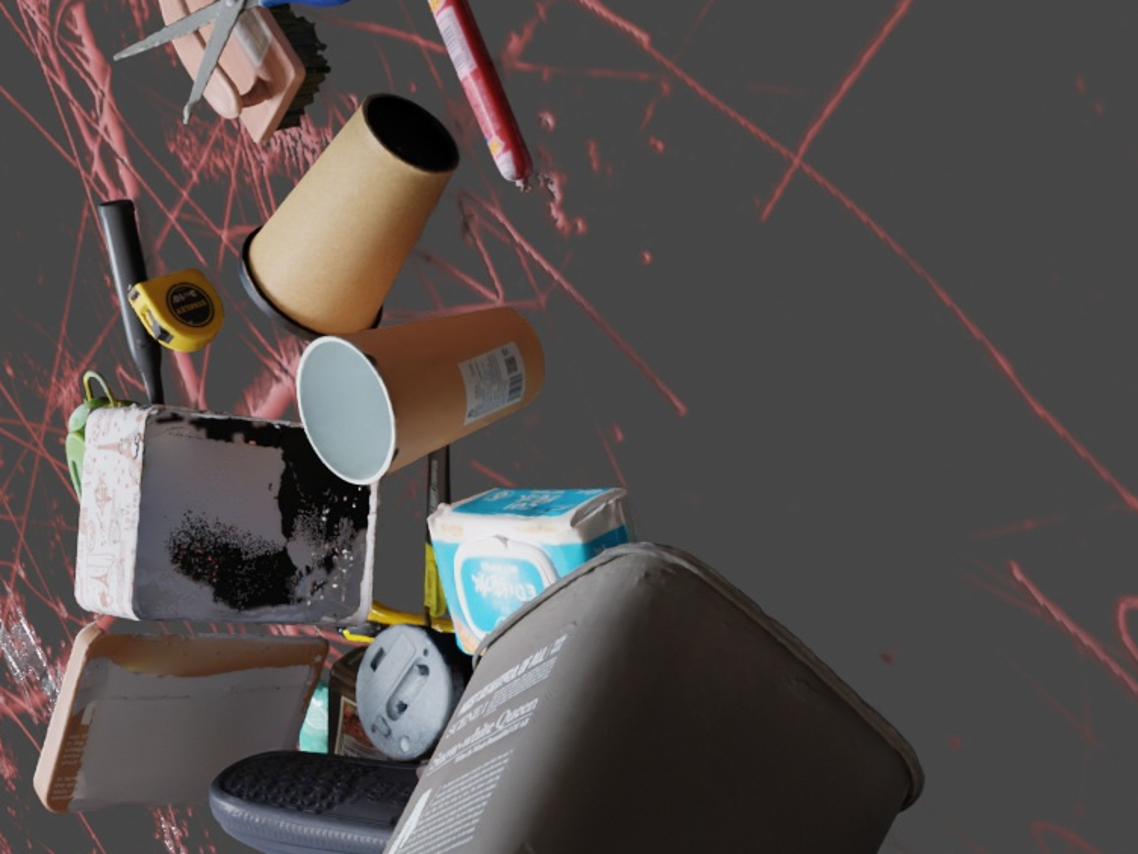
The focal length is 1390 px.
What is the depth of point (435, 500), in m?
0.858
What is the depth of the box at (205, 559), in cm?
88.0
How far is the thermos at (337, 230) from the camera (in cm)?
78.8
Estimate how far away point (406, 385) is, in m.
0.705
